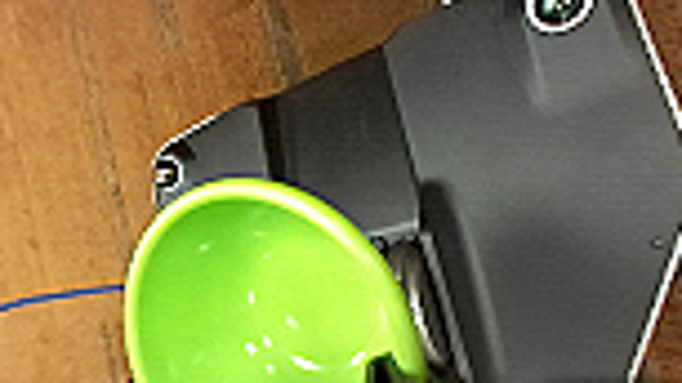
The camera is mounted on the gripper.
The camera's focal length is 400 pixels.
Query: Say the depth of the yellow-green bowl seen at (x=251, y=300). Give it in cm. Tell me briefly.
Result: The yellow-green bowl seen at (x=251, y=300) is at a depth of 16.2 cm.
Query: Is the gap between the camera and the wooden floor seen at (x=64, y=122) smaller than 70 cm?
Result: no
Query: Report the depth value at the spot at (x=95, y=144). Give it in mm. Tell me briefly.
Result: From the lens, the spot at (x=95, y=144) is about 1138 mm away.
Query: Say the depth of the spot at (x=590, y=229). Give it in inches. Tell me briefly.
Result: Looking through the camera, the spot at (x=590, y=229) is about 14.2 in away.
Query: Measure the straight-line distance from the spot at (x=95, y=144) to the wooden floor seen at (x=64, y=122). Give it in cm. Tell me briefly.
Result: Between the spot at (x=95, y=144) and the wooden floor seen at (x=64, y=122), the distance is 16.1 cm.
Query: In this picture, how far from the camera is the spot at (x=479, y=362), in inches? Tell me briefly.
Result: The estimated depth of the spot at (x=479, y=362) from the camera is 14.4 in.
